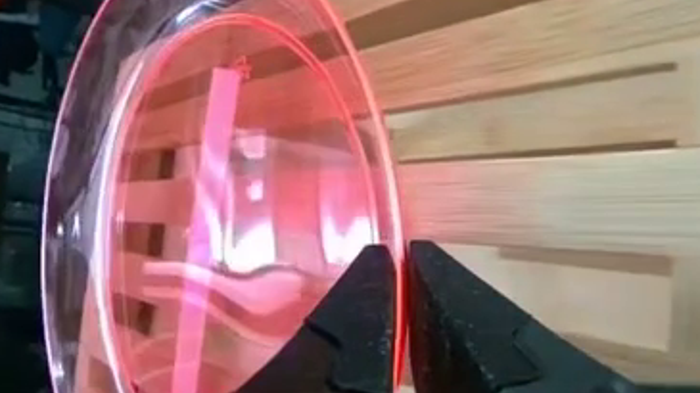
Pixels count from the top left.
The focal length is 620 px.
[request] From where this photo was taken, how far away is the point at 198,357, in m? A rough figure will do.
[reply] 0.16 m
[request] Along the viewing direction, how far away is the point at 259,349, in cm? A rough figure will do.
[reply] 15 cm
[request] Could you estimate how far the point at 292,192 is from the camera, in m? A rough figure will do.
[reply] 0.15 m
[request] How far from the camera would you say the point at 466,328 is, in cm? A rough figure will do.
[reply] 7 cm
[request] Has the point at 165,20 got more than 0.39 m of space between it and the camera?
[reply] no
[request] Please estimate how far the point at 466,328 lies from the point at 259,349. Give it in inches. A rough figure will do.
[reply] 3 in
